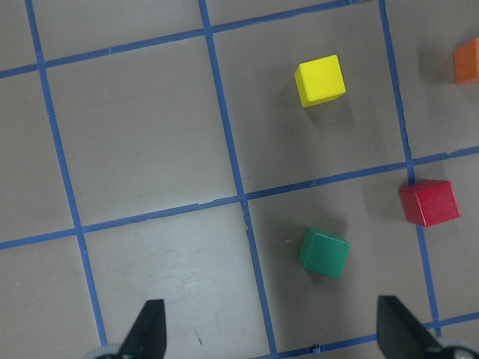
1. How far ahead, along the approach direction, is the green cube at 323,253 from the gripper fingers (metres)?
Roughly 0.28 metres.
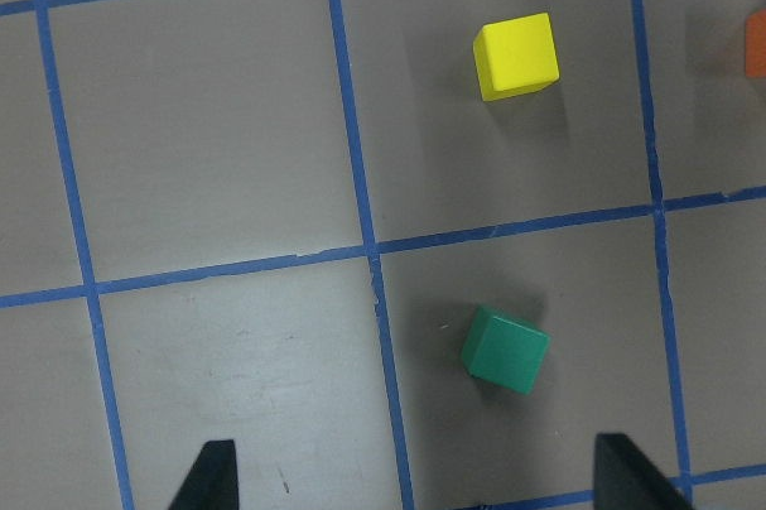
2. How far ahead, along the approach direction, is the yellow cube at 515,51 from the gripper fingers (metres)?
Roughly 0.29 metres.
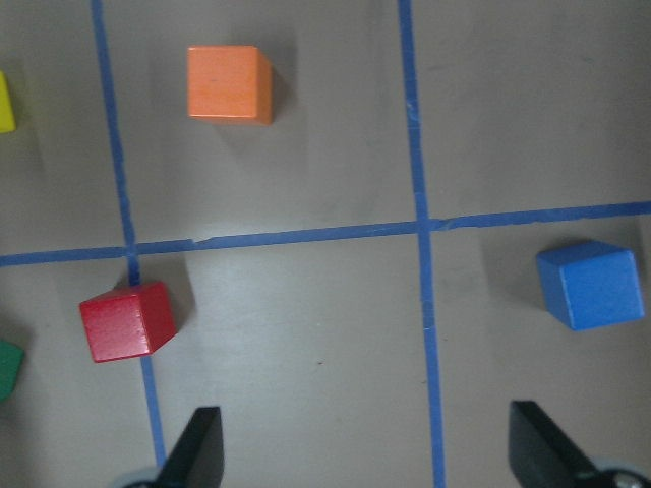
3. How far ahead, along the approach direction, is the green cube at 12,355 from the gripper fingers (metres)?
Roughly 0.25 metres.
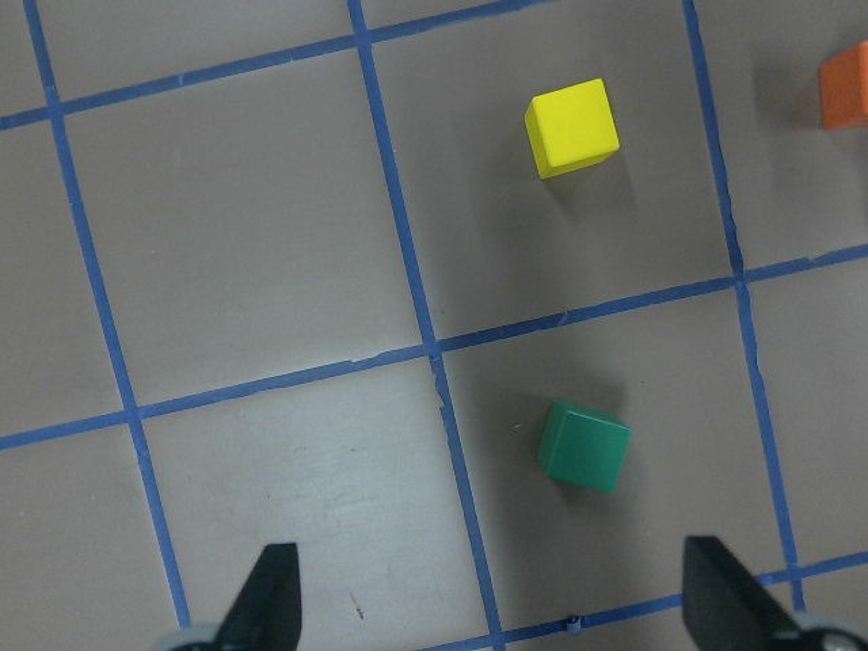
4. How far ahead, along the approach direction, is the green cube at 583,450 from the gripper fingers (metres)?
Roughly 0.28 metres.
